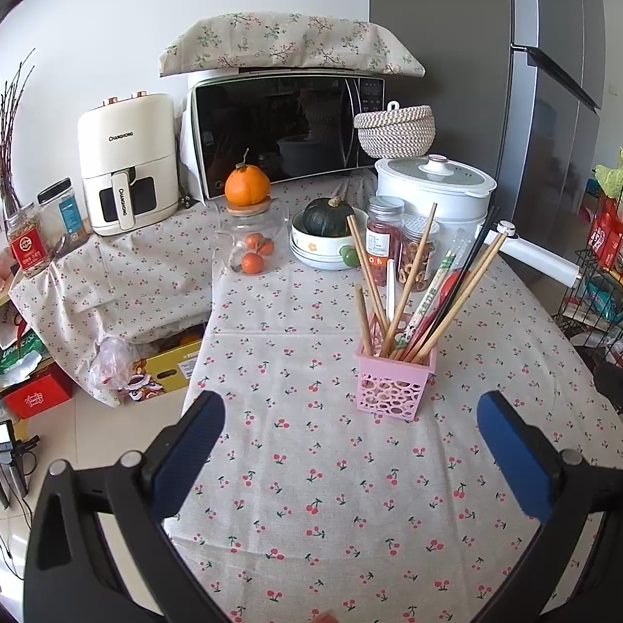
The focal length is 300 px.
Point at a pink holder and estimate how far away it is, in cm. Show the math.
Pixel: (391, 386)
Edge pixels: (357, 380), (426, 383)
Span in pixels = √((426 - 357)² + (383 - 380)²) = 69 px
Actual span ≈ 7.1 cm
Distance from the camera = focal length · actual span / span in pixels = 300 · 7.1 / 69 = 30.9 cm
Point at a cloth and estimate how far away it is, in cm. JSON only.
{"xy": [318, 503], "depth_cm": 25.2}
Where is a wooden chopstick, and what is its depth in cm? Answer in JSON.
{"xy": [391, 339], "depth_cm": 31.8}
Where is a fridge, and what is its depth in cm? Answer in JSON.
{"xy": [511, 85], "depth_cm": 48.3}
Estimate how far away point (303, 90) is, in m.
0.51
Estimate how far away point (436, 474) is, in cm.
27.5
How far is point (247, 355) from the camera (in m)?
0.40
